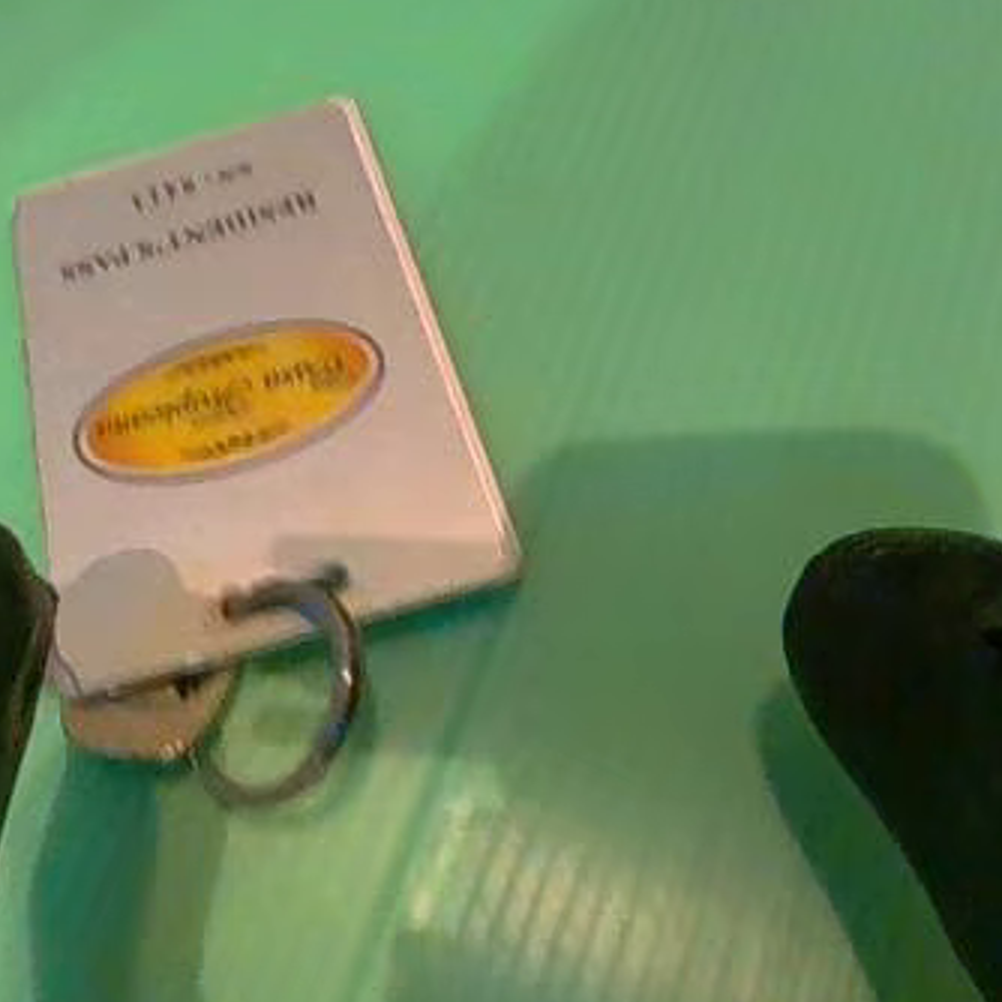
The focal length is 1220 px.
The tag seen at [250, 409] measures 4.6 centimeters across.
